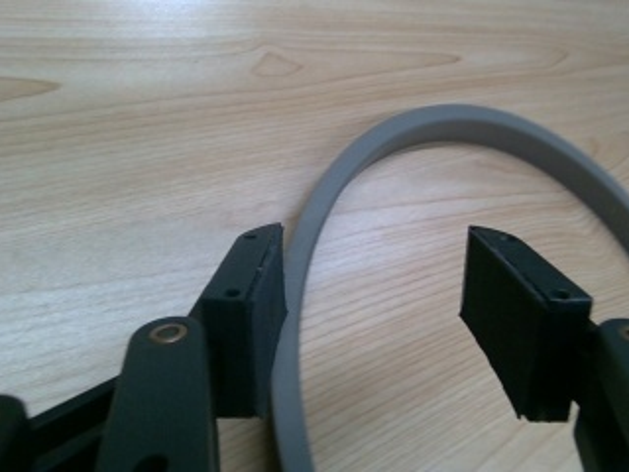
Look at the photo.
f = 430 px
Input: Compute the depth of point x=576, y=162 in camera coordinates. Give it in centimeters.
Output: about 20 cm
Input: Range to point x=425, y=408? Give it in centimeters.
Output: about 13 cm
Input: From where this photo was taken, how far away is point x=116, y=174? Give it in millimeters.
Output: about 128 mm
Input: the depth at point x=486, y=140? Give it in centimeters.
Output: about 19 cm
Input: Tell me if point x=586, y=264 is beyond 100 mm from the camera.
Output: yes
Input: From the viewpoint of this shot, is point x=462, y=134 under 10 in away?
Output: yes
